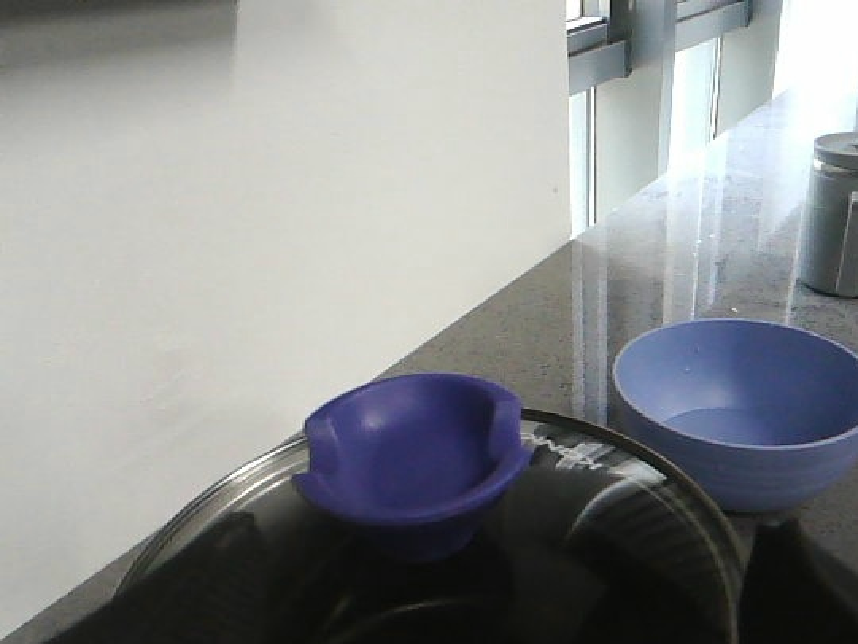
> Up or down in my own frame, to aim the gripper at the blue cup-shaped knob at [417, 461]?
down
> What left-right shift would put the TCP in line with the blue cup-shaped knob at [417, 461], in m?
0.022 meters to the left
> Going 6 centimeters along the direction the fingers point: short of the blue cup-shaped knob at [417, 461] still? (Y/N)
Y
